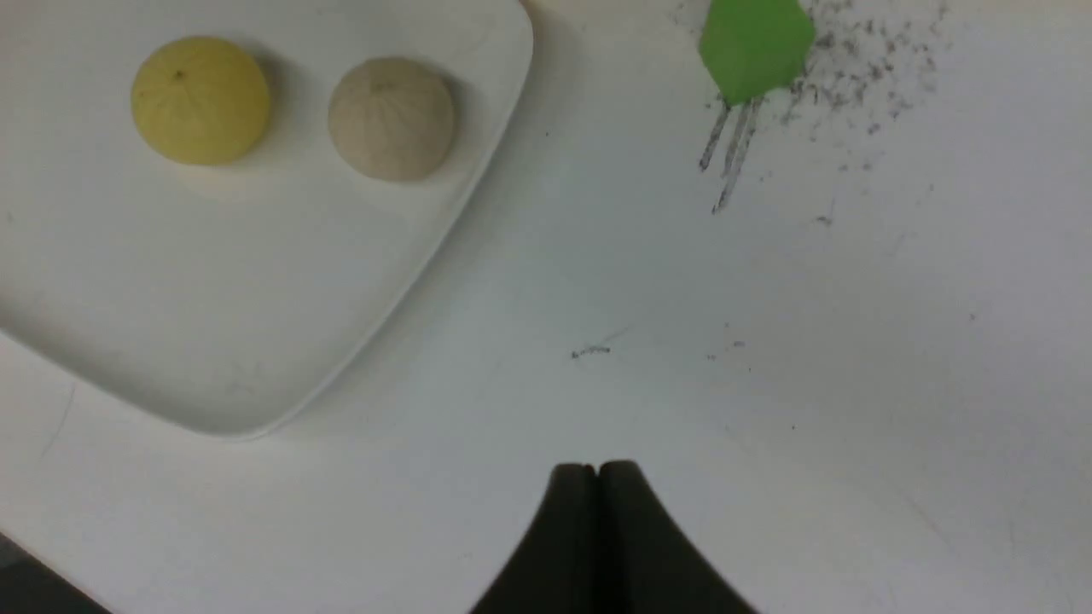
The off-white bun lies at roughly 31.1 cm from the camera.
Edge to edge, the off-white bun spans 5.1 cm.
